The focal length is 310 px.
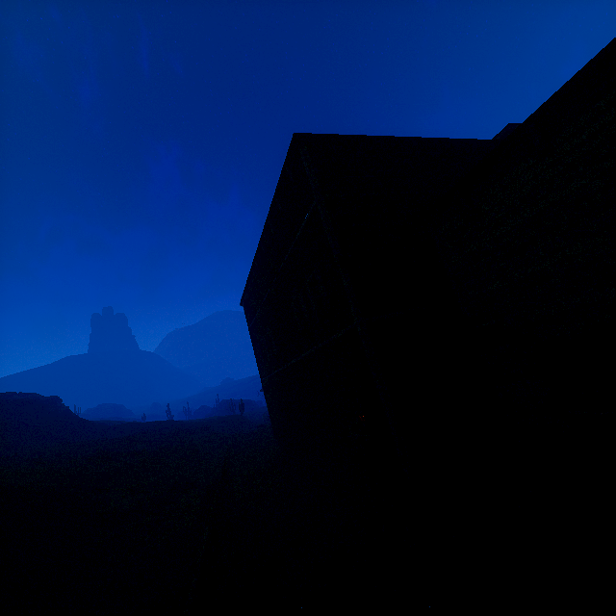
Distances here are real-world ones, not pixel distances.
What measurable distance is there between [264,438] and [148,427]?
2085cm

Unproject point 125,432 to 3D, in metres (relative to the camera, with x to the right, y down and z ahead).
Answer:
(-23.67, 16.17, 39.97)

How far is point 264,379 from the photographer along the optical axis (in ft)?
71.2

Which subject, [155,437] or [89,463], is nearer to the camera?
[89,463]

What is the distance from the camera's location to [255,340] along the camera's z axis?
22031mm

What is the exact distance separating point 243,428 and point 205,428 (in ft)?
22.3

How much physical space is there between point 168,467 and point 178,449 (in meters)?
5.68

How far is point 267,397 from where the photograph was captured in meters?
21.8

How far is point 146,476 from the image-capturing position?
18203 millimetres

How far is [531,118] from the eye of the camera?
17.7 ft

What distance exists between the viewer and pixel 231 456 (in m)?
24.7

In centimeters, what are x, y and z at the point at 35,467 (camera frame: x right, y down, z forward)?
(-1535, 896, 1733)

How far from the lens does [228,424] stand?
4478 centimetres

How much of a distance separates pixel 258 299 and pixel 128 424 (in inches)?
1546

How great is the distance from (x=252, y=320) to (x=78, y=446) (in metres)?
25.4

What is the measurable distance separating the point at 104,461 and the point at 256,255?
16.4 metres

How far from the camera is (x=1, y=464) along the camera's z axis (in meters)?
22.8

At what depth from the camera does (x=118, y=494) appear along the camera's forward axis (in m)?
15.4

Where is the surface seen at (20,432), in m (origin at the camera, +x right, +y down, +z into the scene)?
(-30.99, 13.44, 33.22)
